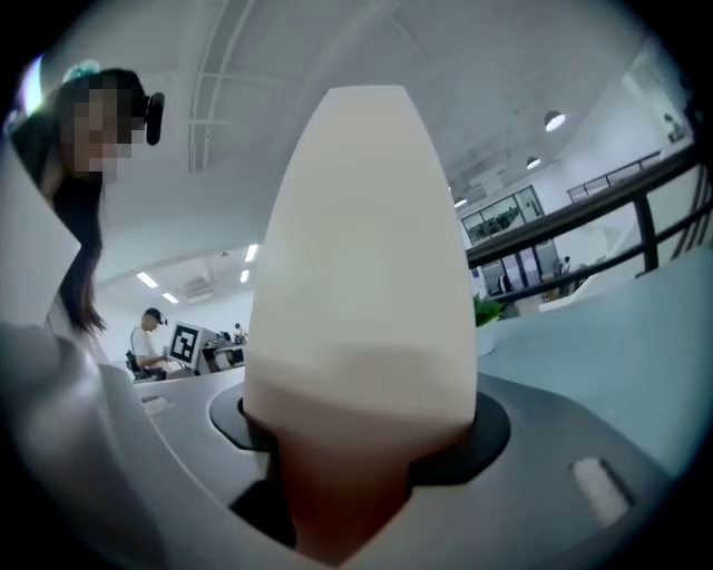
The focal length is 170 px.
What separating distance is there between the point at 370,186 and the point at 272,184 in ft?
9.35

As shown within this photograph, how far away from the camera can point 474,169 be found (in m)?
3.58

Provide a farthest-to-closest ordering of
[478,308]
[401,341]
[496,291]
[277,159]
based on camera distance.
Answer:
[496,291] > [277,159] > [478,308] > [401,341]

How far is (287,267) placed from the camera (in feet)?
0.21

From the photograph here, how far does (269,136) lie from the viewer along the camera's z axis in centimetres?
171.8

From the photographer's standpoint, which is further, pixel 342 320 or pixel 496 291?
pixel 496 291

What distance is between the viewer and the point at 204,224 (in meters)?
1.54

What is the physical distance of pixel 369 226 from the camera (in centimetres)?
6.4

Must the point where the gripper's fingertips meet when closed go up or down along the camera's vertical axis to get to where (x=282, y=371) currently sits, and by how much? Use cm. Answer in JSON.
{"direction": "up", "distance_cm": 1.8}

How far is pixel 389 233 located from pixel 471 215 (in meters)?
6.86

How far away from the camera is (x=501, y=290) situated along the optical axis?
490.9cm

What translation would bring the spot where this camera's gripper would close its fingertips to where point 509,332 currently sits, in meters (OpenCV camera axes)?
(0.452, 0.104, 0.267)

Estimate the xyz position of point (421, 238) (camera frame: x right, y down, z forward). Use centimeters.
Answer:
(2.5, -1.5, 6.1)

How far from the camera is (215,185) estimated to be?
1.63m

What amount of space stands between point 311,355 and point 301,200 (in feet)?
0.22

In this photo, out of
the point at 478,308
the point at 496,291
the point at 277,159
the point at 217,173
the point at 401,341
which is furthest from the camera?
the point at 496,291

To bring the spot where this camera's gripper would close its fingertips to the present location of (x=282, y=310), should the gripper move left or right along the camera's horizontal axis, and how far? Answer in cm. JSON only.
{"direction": "left", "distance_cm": 2.2}

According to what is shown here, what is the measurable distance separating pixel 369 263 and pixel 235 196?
2636 mm

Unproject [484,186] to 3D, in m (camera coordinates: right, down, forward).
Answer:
(3.913, -2.827, 4.023)

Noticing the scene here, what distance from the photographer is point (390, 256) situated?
6.1cm

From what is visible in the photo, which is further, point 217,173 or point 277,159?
point 277,159

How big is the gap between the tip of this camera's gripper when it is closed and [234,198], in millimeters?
2601

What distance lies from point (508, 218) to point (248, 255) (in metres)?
7.76

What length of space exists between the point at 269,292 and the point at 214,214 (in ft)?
8.07

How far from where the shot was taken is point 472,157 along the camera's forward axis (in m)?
3.16

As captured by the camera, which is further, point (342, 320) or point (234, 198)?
point (234, 198)

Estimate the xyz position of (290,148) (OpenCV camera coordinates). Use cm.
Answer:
(-98.8, -193.2, 202.5)
